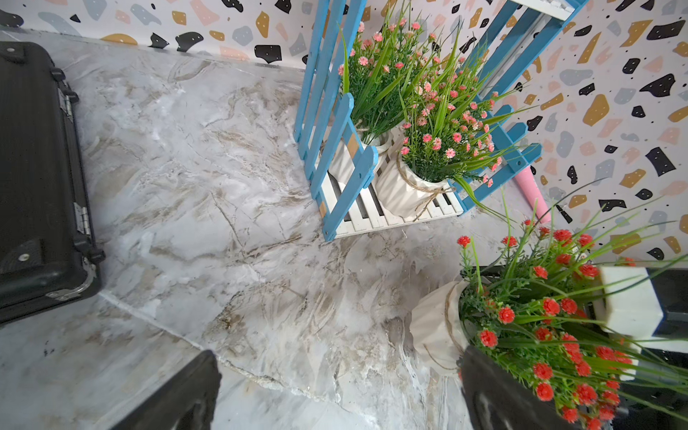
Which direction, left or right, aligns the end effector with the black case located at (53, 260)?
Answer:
left
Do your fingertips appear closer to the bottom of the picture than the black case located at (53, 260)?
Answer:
yes
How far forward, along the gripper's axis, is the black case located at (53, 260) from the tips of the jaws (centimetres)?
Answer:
10.4
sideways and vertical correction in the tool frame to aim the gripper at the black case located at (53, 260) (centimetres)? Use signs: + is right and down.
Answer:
-23.9, 2.8
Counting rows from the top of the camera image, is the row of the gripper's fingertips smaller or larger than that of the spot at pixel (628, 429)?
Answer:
smaller
